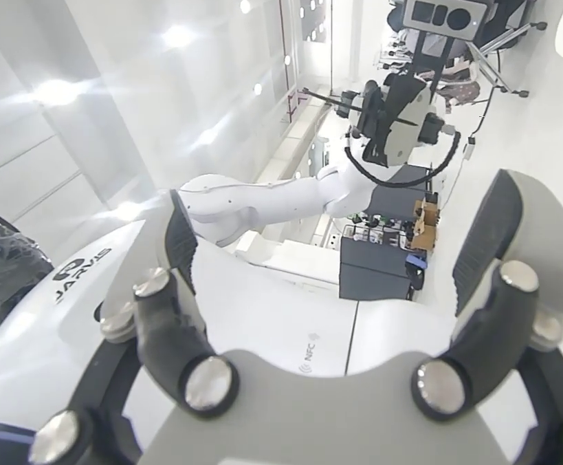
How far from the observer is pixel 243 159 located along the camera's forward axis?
6.74m

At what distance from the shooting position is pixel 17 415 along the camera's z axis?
363 millimetres

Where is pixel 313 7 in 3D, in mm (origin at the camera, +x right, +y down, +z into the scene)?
(692, -5077, 6013)

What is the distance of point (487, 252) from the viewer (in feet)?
0.26

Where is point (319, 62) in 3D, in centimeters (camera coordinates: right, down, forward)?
(92.4, -414.6, 677.1)

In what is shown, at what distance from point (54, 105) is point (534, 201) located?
4.99 meters

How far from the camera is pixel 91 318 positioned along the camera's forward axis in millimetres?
384

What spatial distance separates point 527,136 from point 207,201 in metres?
2.30

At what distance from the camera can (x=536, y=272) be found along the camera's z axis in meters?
0.07

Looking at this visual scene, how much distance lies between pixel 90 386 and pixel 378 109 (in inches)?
6.41

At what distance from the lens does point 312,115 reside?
7.09 meters

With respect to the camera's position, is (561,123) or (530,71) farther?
(530,71)

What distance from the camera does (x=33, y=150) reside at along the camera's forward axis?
3.97 m

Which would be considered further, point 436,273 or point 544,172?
point 436,273

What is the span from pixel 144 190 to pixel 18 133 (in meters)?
1.70

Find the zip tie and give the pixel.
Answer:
[321,95]

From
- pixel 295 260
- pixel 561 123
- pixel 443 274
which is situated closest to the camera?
pixel 561 123

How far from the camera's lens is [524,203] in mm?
73
